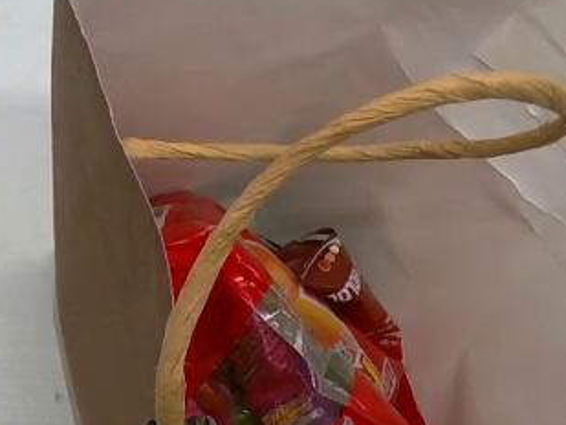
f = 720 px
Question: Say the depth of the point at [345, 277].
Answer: Maybe 32.0 centimetres.

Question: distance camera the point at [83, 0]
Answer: Estimated at 21.7 centimetres.

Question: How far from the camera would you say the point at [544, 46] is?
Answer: Close to 23.9 centimetres.

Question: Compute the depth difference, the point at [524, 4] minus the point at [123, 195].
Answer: That's about 7.6 centimetres.

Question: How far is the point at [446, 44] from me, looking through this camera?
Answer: That's 25.4 centimetres.

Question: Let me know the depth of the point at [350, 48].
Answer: It's roughly 26.7 centimetres from the lens.

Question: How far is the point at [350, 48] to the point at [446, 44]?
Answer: About 3.3 centimetres, straight-line.

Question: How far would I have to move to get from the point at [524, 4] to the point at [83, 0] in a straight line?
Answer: Just about 13.4 centimetres.

